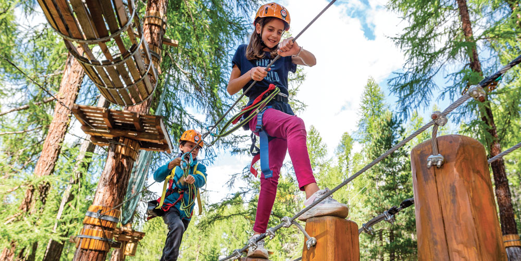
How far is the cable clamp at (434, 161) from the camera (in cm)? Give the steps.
Edges: (427, 159), (443, 159)
Real size ≈ 5.3 cm
Apparent size = 443 − 427 = 16 px
Focal length ≈ 340 px
Depth = focal length × real size / apparent size = 340 × 5.3 / 16 = 112.6 cm
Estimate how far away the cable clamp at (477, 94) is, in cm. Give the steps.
Edges: (468, 92), (485, 92)
Real size ≈ 5.5 cm
Apparent size = 485 − 468 = 17 px
Depth = focal length × real size / apparent size = 340 × 5.5 / 17 = 110.0 cm
